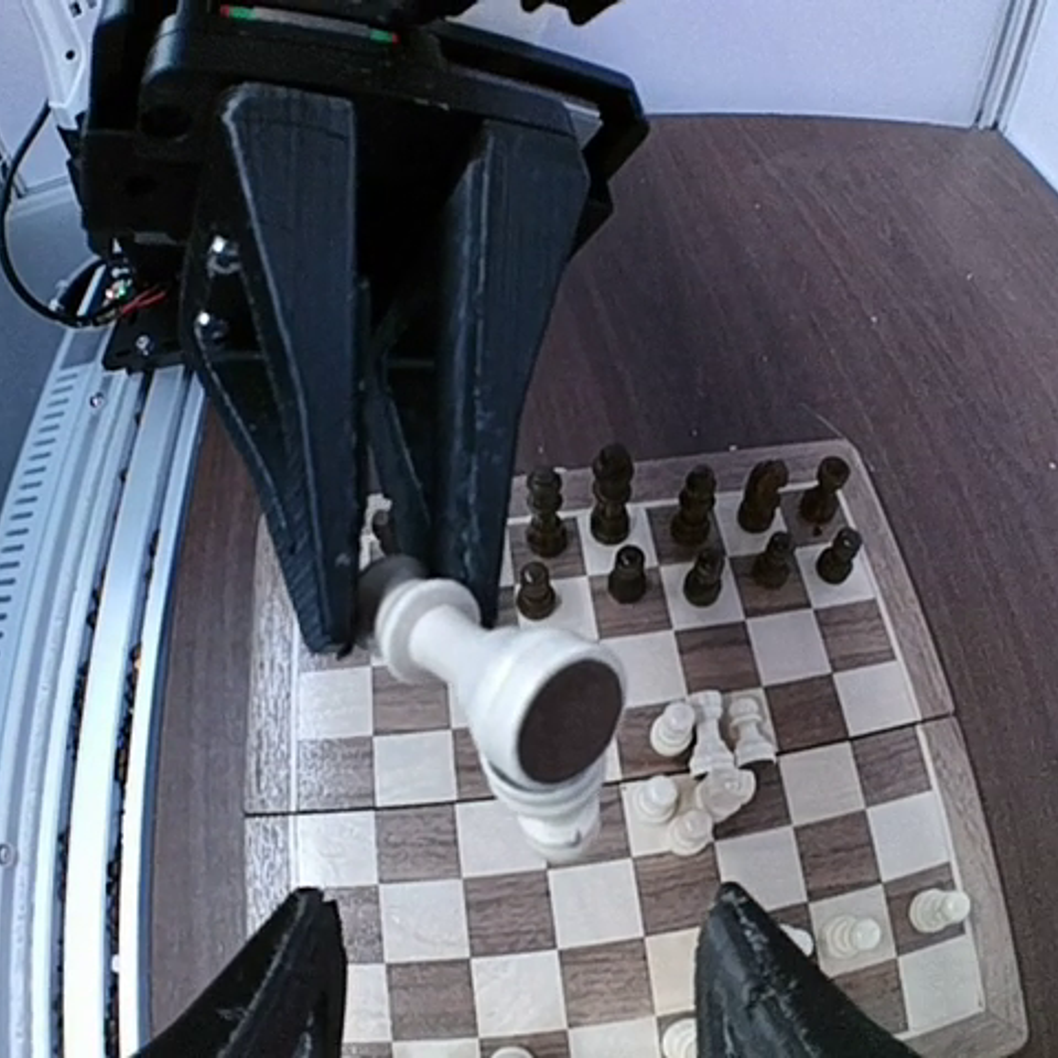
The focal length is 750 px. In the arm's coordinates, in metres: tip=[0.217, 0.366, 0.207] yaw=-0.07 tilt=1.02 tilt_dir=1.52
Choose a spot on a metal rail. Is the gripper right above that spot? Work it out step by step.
Metal rail: pixel (54, 728)
Where the gripper would land: (535, 958)
Error right in the picture ≈ -0.230 m
Error up in the picture ≈ 0.089 m
Picture right, in the arm's axes = (cos(yaw), sin(yaw)) = (cos(-0.07), sin(-0.07)) = (0.998, -0.070)
Picture up, in the arm's axes = (-sin(yaw), cos(yaw)) = (0.070, 0.998)
Move = error right × picture right + error up × picture up = -0.230 × (0.998, -0.070) + 0.089 × (0.070, 0.998) = (-0.223, 0.105) m
New position = tip + move = (0.217, 0.366) + (-0.223, 0.105) = (-0.006, 0.471) m
Length of the move = √((-0.223)² + 0.105²) = 0.246 m
Lined up (within 0.02 m)? 0.246 ≥ 0.02, so no
